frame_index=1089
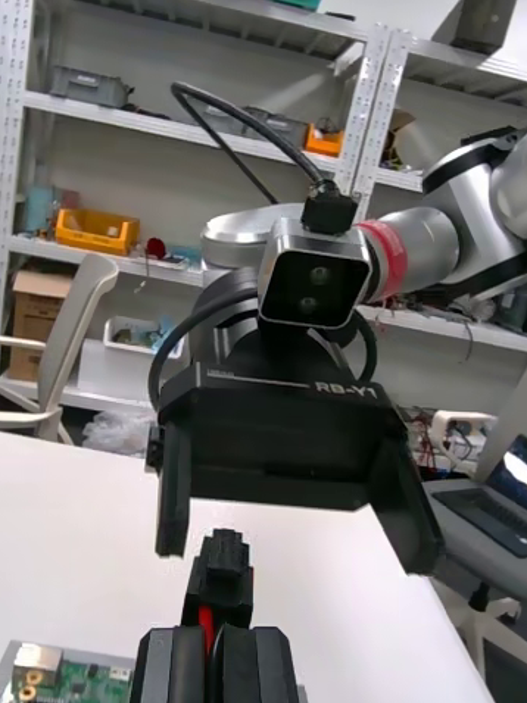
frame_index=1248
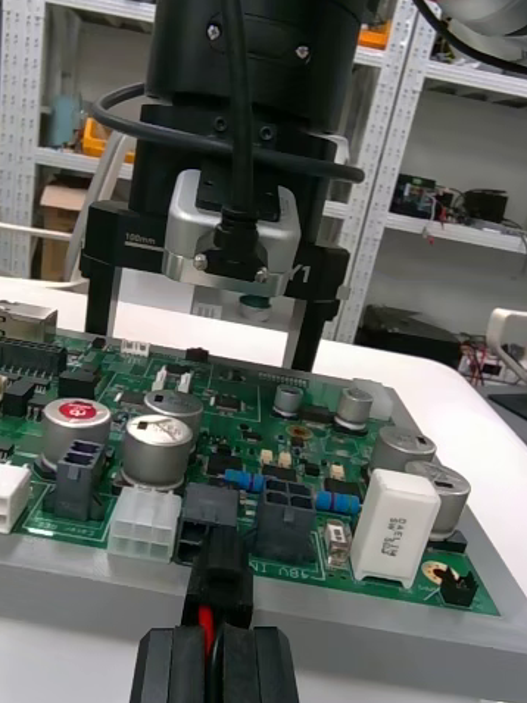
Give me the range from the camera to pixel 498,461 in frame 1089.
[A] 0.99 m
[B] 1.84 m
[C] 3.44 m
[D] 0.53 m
B
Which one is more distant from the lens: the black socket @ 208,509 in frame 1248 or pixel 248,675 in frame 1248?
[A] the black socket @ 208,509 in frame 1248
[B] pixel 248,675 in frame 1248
A
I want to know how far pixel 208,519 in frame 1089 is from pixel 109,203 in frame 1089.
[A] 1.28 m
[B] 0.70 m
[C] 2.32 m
C
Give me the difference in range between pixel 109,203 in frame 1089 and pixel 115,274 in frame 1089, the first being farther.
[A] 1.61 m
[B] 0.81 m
A
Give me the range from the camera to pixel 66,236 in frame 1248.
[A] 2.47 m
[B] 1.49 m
B
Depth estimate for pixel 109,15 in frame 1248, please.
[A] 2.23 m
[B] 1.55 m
A
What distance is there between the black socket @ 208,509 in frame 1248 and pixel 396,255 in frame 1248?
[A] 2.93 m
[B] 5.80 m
A
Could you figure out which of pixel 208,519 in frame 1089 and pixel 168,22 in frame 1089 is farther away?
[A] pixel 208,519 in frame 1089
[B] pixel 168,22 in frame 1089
B
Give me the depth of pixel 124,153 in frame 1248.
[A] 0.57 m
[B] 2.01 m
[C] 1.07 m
C
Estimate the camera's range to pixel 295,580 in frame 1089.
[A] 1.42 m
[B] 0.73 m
B
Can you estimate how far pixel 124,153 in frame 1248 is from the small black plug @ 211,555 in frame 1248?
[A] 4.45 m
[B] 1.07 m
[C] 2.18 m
B
